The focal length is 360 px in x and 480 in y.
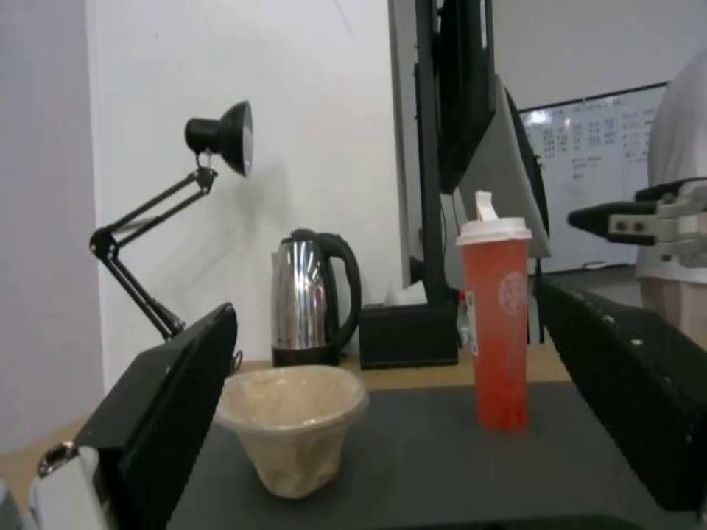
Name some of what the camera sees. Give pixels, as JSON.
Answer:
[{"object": "bowl", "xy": [290, 423]}]

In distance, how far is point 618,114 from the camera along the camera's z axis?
8.177 feet

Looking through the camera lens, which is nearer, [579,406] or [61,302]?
[579,406]

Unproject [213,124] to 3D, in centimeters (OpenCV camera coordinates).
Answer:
(-29.5, -23.2, 75.4)

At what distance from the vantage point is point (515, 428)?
419mm

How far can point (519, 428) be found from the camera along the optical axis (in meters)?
0.42

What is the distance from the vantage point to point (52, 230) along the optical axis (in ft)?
2.98

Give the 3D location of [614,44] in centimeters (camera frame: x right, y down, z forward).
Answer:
(189.4, -122.7, 256.2)

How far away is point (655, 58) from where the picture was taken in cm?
251.3

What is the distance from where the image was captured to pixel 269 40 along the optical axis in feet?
3.08

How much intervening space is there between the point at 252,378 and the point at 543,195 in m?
1.80

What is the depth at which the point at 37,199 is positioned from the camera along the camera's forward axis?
2.879 ft

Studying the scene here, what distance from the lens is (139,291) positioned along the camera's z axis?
0.76m

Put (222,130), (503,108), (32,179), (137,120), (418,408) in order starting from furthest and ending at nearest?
(503,108), (137,120), (32,179), (222,130), (418,408)

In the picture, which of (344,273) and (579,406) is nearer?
(579,406)

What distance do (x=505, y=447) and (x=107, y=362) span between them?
1092 mm

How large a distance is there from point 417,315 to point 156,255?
743 millimetres

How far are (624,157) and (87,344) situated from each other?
313.1 cm
